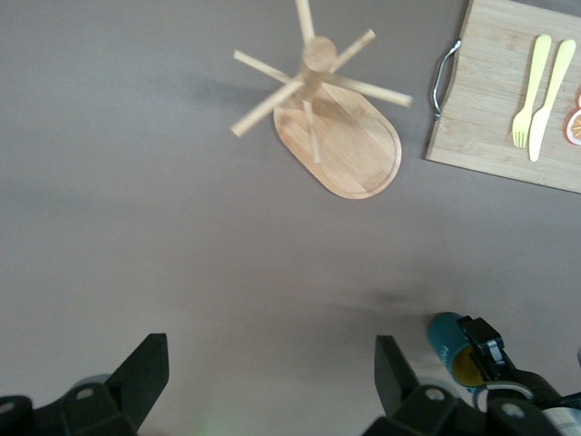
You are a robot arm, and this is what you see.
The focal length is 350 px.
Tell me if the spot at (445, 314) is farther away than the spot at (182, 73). Yes.
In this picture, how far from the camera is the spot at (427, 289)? About 0.603 m.
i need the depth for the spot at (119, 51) About 0.515 m.
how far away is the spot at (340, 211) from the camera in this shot About 0.571 m.
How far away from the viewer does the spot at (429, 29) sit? About 0.518 m.
